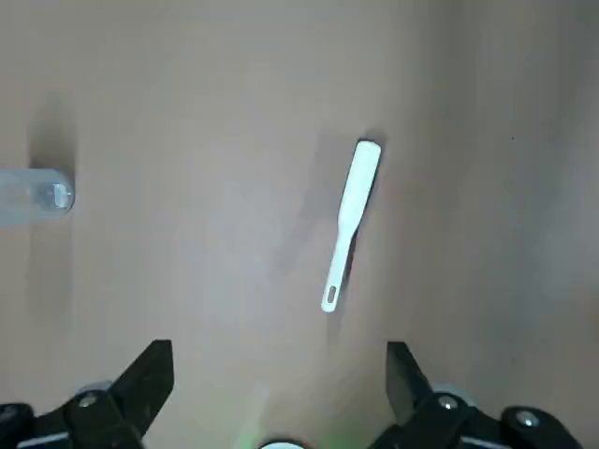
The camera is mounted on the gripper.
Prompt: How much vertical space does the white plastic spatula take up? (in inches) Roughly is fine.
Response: 3

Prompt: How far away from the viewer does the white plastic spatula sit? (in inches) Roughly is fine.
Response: 22

